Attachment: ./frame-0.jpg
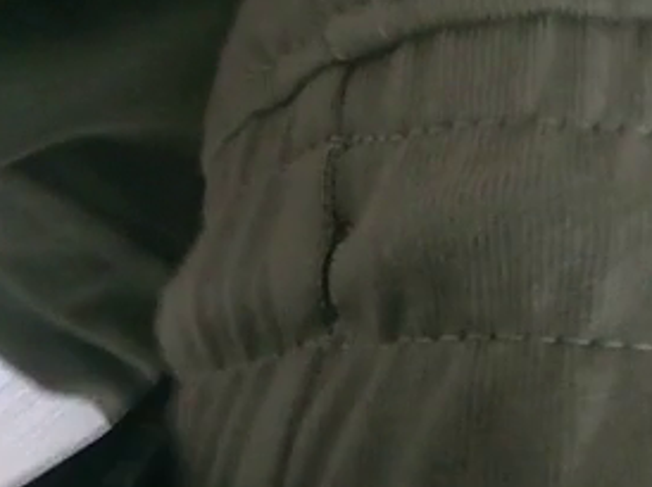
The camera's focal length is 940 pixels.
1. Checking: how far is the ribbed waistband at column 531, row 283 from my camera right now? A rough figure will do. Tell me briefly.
Approximately 8 cm.
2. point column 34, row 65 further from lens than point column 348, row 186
yes
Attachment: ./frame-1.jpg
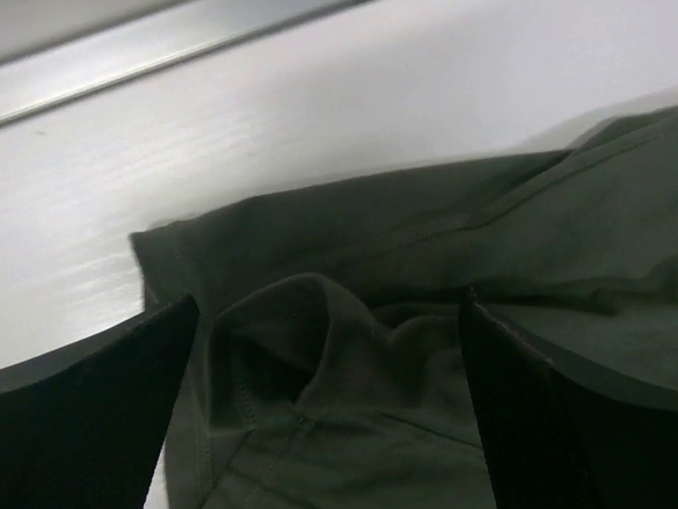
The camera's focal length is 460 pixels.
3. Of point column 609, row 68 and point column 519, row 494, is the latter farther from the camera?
no
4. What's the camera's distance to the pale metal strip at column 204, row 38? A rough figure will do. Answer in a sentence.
It's about 18 cm away.
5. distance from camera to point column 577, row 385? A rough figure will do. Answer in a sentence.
The camera is 8 cm from point column 577, row 385.
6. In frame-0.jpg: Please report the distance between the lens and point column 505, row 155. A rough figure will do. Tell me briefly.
Somewhere near 8 cm.
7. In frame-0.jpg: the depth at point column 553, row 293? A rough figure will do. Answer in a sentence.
It's about 8 cm away.
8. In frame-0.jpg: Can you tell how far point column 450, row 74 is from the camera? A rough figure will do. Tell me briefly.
Approximately 9 cm.
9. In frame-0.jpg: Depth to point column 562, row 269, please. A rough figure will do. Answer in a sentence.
Point column 562, row 269 sits about 8 cm away.
